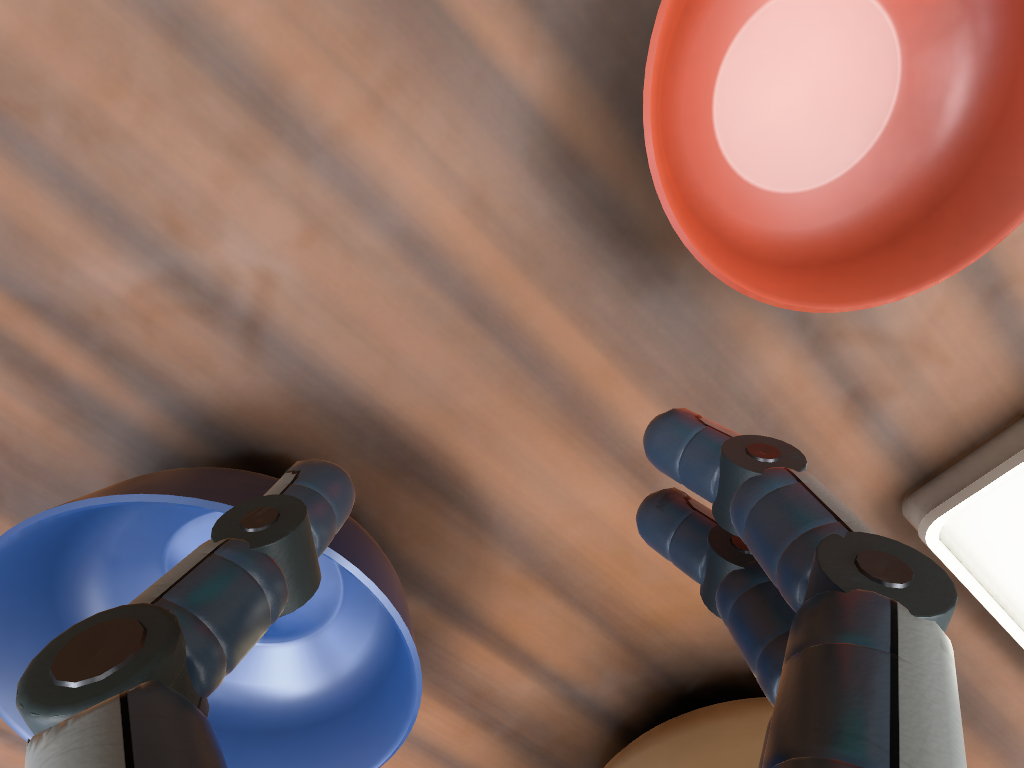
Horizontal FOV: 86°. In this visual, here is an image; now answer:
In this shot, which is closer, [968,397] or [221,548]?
[221,548]

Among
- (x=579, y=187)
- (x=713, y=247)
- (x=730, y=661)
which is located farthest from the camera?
(x=730, y=661)

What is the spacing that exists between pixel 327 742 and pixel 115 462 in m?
0.14

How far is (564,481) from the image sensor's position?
21.7 centimetres

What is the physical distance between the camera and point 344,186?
0.17 metres

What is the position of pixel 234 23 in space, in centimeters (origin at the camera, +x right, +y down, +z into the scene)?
(-7.8, -10.1, 15.3)

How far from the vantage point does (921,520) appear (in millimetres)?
209

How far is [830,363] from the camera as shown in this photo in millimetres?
199

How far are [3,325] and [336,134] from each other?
0.444 feet

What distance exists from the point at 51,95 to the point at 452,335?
136 mm

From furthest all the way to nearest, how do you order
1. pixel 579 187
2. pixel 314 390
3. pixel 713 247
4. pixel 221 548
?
pixel 314 390, pixel 579 187, pixel 713 247, pixel 221 548

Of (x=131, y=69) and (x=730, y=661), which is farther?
(x=730, y=661)

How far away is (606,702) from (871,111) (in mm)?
269

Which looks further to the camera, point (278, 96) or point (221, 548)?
point (278, 96)

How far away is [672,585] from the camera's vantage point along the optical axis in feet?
0.79

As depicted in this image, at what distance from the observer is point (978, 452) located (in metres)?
0.21

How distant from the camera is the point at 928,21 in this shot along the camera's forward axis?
14.8 centimetres

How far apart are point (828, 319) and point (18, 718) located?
319mm

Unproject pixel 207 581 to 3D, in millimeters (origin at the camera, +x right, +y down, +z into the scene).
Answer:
(-45, 29, 81)

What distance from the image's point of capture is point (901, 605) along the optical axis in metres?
0.06

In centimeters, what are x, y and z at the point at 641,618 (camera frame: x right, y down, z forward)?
(5.9, 10.7, 24.8)

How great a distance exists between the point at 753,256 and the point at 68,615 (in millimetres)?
275

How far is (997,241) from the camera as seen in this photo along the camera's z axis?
0.460ft
